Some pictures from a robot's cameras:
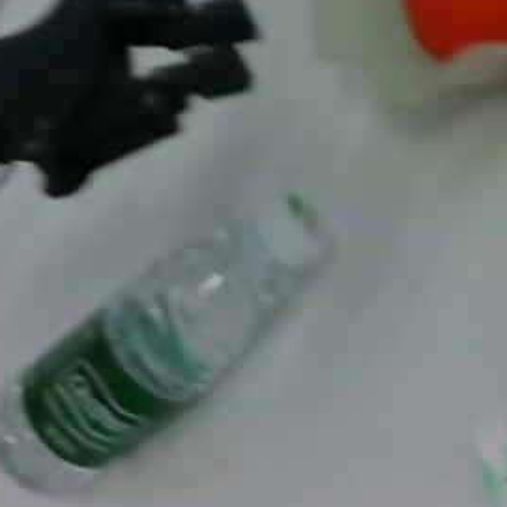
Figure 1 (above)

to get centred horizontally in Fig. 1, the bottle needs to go right.
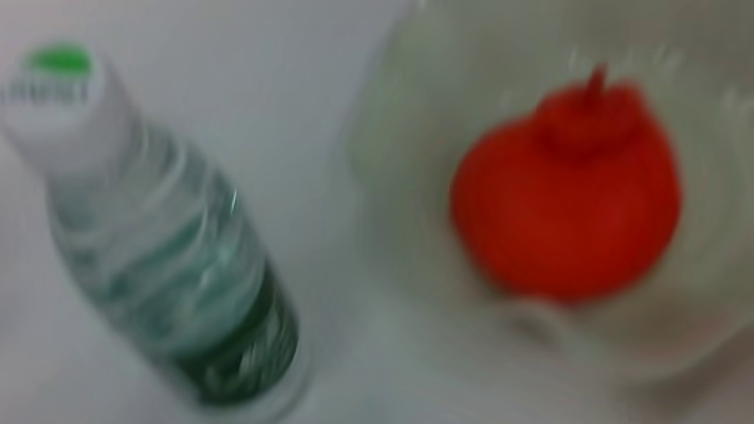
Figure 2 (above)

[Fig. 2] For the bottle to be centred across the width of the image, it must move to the right.
